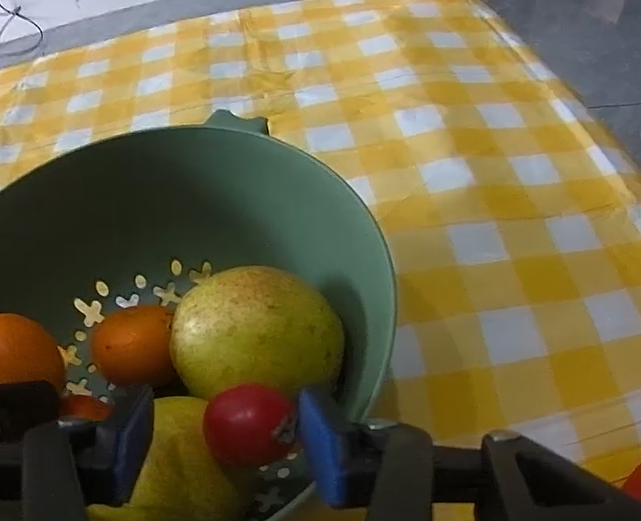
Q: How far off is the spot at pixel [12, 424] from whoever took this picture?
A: 0.149 meters
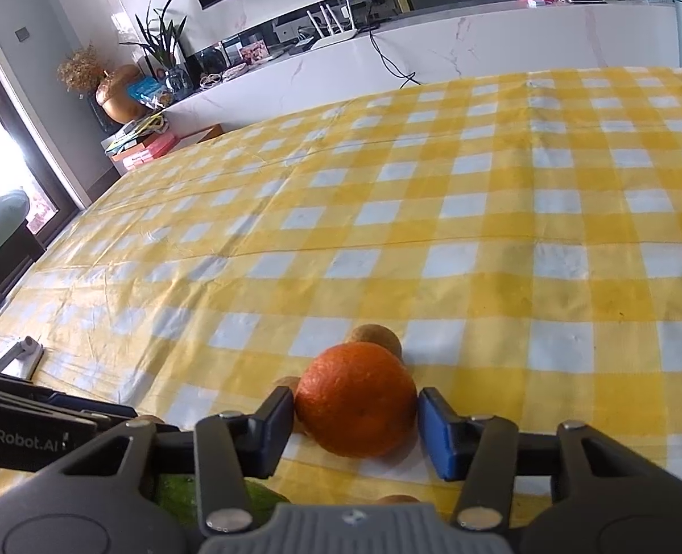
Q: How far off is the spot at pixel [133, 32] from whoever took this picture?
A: 1.933 meters
